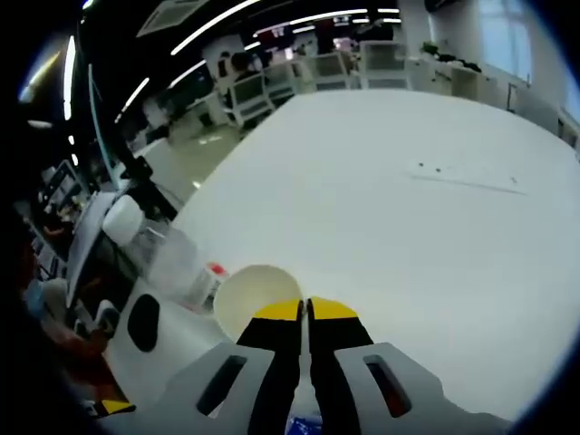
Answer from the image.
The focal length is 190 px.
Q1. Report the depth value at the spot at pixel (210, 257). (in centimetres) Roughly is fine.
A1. Roughly 27 centimetres from the viewpoint.

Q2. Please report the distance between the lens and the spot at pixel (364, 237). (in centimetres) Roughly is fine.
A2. Around 23 centimetres.

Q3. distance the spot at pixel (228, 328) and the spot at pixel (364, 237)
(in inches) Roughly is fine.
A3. Roughly 7 inches in a straight line.

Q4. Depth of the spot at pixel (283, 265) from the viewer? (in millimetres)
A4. Roughly 233 millimetres from the viewpoint.

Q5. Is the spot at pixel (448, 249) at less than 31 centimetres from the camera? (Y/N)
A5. Y.

